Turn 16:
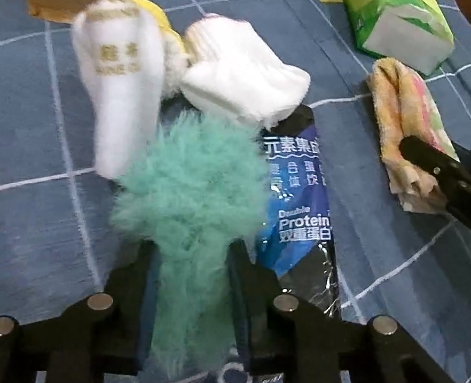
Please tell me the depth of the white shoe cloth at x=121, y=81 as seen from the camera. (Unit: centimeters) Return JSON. {"result_cm": 12.2}
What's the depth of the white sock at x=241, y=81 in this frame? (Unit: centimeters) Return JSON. {"result_cm": 17.1}
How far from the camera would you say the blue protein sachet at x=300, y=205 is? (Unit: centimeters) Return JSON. {"result_cm": 17.8}
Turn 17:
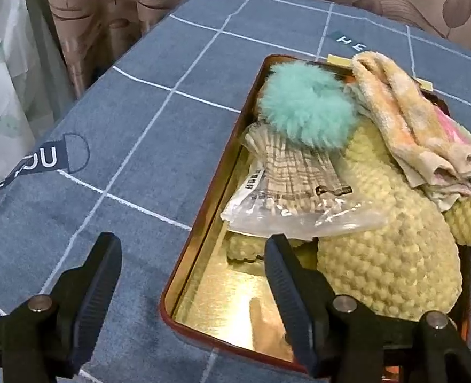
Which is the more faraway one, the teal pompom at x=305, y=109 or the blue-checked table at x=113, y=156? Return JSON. {"result": "blue-checked table"}
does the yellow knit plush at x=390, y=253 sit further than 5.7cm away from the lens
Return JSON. {"result": true}
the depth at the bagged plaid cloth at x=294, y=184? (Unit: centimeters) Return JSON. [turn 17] {"result_cm": 18.0}
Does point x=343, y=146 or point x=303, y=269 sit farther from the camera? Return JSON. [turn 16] {"result": "point x=343, y=146"}
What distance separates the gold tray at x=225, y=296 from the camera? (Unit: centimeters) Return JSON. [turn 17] {"result_cm": 20.3}
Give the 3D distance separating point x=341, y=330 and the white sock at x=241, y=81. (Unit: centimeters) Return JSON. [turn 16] {"result_cm": 13.8}
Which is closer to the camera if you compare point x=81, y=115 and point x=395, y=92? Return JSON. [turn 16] {"result": "point x=81, y=115"}
